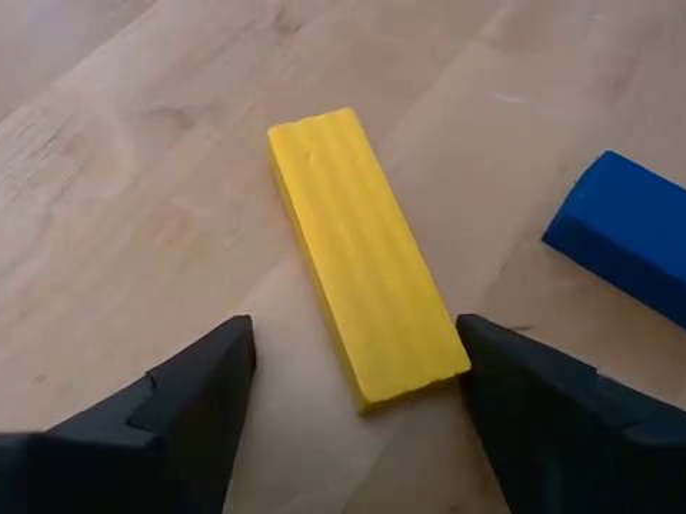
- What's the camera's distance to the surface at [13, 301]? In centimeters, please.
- The camera is 10.5 cm from the surface at [13, 301].
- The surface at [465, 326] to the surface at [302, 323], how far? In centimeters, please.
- About 3.6 cm apart.
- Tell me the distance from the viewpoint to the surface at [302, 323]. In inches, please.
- Depth: 4.3 in.
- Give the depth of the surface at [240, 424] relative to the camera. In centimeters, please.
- I'd estimate 9.9 cm.
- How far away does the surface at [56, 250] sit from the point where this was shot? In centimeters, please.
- 11.1 cm, roughly.
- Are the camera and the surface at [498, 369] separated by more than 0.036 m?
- yes
